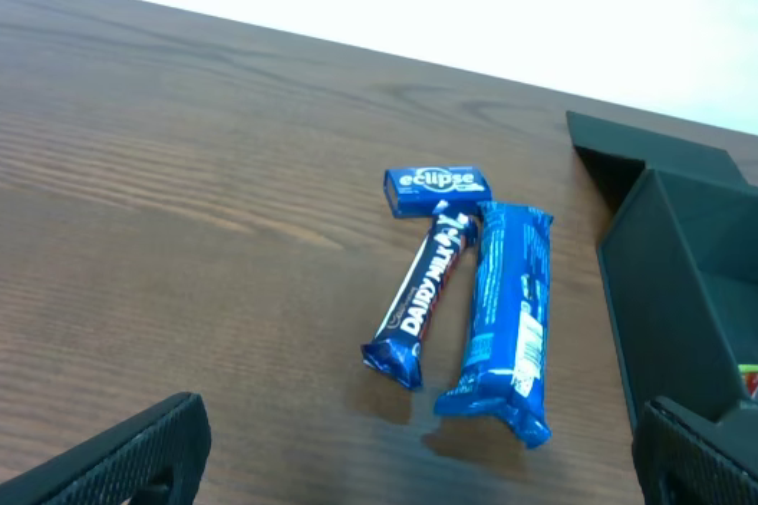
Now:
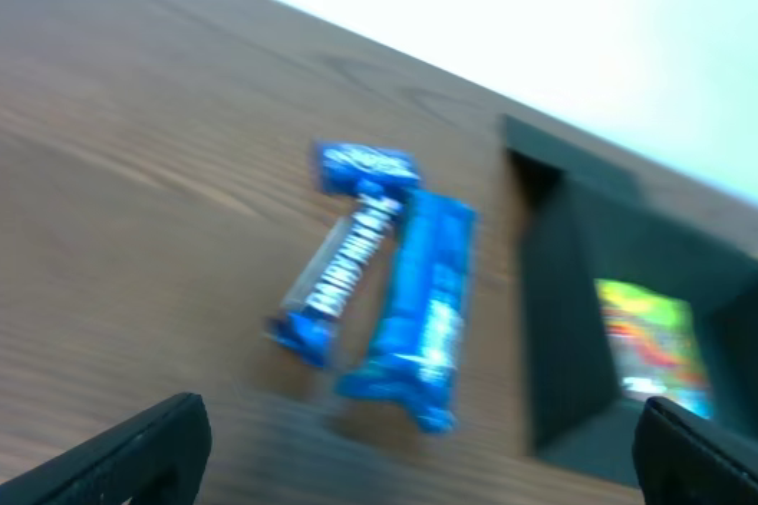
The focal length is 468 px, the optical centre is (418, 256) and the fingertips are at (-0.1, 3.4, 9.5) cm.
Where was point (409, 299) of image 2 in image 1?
[496, 313]
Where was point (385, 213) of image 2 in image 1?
[462, 230]
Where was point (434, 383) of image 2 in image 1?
[527, 395]
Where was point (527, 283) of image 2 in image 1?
[610, 283]
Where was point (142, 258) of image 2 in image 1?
[244, 300]
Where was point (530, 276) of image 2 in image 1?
[613, 275]
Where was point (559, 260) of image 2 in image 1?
[649, 255]
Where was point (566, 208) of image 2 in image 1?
[651, 200]
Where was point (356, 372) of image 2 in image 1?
[455, 392]
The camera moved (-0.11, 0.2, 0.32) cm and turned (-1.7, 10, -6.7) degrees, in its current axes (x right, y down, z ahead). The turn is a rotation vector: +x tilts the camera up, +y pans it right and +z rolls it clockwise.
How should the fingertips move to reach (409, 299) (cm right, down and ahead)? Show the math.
Same point in image 1: (496, 313)
Lens distortion: small
Corrected for the turn = (496, 313) rotated by (1.7, -10, 6.7) degrees = (407, 302)
Disparity in y = 302 - 299 = 3 px, too small to triangulate
Depth by eye: about 25.3 cm
Right of the camera = (x - centre x) * depth / focal length = (409 - 418) * 25.3 / 468 = -0.5 cm
Down from the camera = (y - centre y) * depth / focal length = (299 - 256) * 25.3 / 468 = 2.3 cm
Offset = (right, down, depth) - fingertips = (-0.5, 2.3, 25.3) - (-0.1, 3.4, 9.5) = (-0.4, -1.1, 15.8) cm
Would closing now pinch that exact spot? no
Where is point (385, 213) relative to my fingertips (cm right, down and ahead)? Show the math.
Same point in image 1: (462, 230)
Lens distortion: small
Corrected for the turn = (462, 230) rotated by (1.7, -10, 6.7) degrees = (384, 217)
Disparity in y = 217 - 213 = 4 px, too small to triangulate
Depth by eye: about 31.4 cm
Right of the camera = (x - centre x) * depth / focal length = (385 - 418) * 31.4 / 468 = -2.2 cm
Down from the camera = (y - centre y) * depth / focal length = (213 - 256) * 31.4 / 468 = -2.9 cm
Offset = (right, down, depth) - fingertips = (-2.2, -2.9, 31.4) - (-0.1, 3.4, 9.5) = (-2.1, -6.3, 21.9) cm
Would closing now pinch that exact spot? no
